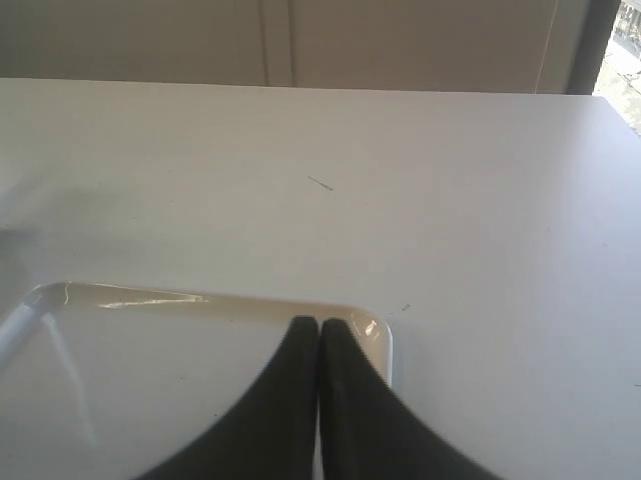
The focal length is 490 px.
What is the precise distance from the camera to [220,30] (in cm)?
74.1

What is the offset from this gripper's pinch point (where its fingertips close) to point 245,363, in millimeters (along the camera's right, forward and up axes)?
(-48, 193, -59)

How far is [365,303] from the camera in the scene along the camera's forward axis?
0.35 meters

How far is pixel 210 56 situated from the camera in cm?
76.5

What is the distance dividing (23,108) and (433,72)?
23.00 inches

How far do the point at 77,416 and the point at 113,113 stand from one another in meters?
0.46

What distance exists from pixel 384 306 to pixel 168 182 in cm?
27.1

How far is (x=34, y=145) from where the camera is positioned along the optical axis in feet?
1.93

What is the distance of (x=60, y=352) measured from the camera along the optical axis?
0.33m

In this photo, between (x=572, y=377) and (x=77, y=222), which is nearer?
(x=572, y=377)

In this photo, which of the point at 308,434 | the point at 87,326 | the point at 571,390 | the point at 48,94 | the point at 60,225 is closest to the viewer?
the point at 308,434

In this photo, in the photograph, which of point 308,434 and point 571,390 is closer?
point 308,434

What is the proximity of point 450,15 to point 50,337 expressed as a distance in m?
0.63

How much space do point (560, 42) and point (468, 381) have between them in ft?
2.00

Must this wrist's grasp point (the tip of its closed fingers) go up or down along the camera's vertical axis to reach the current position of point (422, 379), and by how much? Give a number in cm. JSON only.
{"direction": "down", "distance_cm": 6.3}

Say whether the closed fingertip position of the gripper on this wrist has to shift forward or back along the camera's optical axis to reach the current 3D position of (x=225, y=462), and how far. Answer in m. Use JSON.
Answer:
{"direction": "back", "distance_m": 0.057}

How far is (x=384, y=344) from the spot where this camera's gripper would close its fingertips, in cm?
20.0

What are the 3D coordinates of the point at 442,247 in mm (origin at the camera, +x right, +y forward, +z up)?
(98, 394, -24)

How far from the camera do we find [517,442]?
0.26 m

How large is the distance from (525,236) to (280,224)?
202 millimetres

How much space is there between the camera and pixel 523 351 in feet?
1.01

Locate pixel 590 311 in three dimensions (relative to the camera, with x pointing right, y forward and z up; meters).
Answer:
(0.180, 0.332, -0.063)

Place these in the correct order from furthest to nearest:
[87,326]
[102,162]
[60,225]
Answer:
[102,162], [60,225], [87,326]

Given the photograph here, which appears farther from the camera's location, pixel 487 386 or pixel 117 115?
pixel 117 115

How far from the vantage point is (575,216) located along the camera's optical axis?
418 millimetres

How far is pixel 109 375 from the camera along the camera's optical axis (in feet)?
1.02

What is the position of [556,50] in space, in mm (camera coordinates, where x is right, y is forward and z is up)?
(344, 724, 242)
